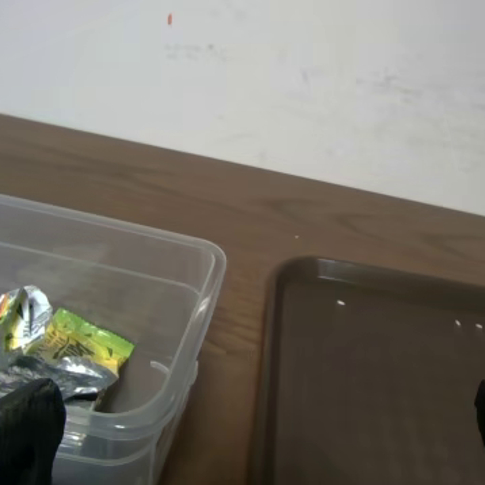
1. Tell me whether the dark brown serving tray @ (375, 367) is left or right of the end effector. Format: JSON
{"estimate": "right"}
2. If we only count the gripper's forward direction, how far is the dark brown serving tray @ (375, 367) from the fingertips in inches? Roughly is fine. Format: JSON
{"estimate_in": 7}
